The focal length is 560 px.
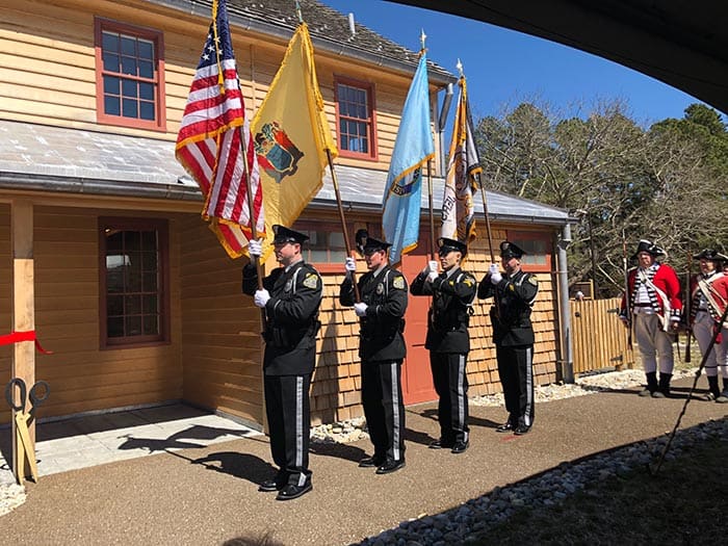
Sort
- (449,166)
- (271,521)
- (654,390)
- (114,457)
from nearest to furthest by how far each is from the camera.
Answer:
(271,521) < (114,457) < (449,166) < (654,390)

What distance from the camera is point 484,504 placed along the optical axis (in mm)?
4023

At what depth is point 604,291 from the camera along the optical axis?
23.1 metres

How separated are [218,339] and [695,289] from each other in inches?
265

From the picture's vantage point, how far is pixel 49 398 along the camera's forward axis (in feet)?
23.5

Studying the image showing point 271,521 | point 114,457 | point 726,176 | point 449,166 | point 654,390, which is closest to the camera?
point 271,521

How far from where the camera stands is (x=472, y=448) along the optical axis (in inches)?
216

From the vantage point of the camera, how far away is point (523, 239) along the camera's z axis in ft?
29.1

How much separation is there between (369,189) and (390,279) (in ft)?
9.81

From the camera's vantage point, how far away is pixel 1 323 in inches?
268

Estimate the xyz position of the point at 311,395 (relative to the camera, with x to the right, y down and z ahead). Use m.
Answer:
(-0.61, 1.43, 6.55)

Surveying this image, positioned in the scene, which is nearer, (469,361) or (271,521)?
(271,521)

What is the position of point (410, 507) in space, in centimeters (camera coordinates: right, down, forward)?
(33, 169, 405)

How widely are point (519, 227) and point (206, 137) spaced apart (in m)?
5.50

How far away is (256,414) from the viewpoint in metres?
6.42

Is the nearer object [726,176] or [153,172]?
[153,172]

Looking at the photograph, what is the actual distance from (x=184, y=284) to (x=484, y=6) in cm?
720

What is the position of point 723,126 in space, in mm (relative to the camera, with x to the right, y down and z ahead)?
(19528, -7969, 30547)

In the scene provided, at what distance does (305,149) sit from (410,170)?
1.29 meters

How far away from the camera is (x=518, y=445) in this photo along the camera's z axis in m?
5.56

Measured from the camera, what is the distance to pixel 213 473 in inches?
196

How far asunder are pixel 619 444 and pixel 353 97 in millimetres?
7150

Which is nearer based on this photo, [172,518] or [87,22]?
[172,518]
